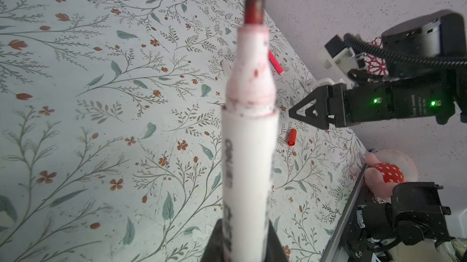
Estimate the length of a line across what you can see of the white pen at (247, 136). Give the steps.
True size ~ 1.4 cm
Edge pixels: (222, 136), (276, 136)
Size in pixels = 276 - 222 = 54 px
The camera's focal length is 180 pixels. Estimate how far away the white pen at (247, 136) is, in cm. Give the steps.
Depth = focal length * true size / size in pixels = 180 * 1.4 / 54 = 4.7 cm
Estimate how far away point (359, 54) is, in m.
0.294
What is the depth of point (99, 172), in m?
0.215
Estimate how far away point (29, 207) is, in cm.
17.5
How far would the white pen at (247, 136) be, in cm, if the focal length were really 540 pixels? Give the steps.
Depth = focal length * true size / size in pixels = 540 * 1.4 / 54 = 14.0 cm
